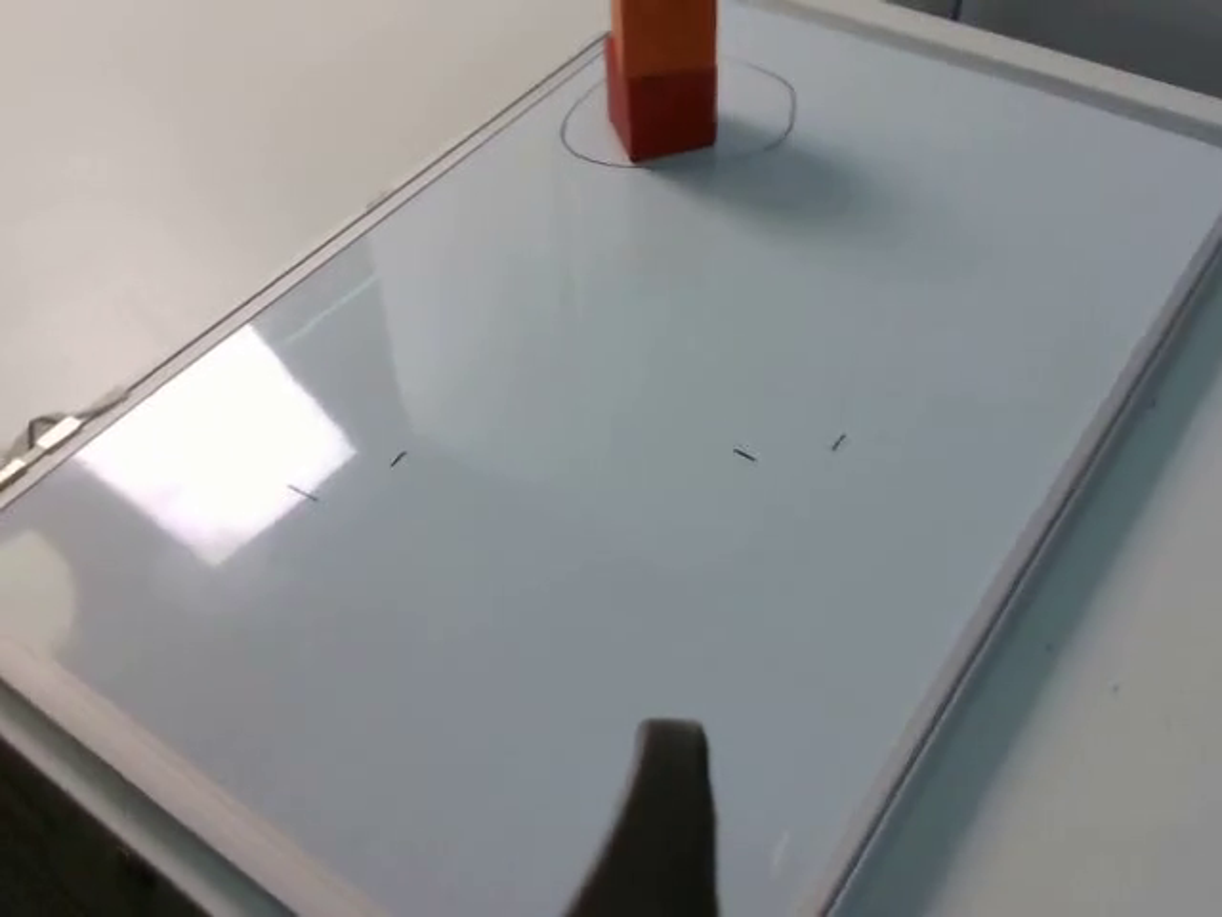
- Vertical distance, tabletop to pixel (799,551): 0 centimetres
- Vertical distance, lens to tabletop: 37 centimetres
